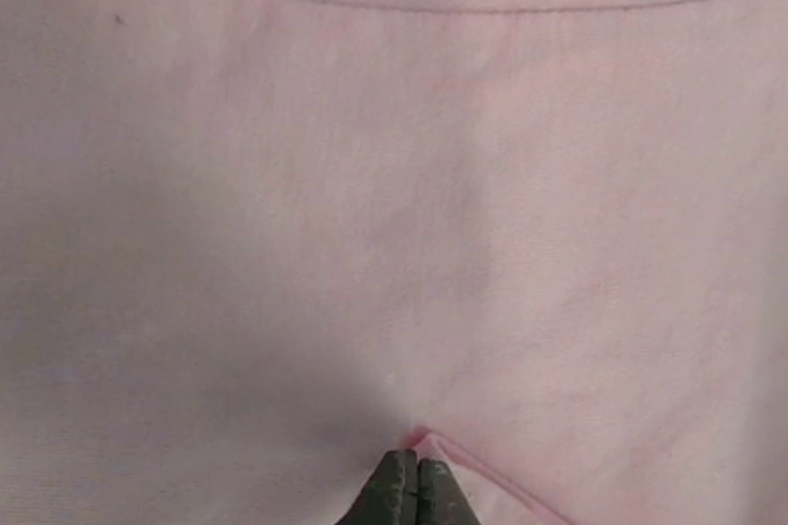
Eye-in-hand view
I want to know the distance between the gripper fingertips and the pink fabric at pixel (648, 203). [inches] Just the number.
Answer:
2.9
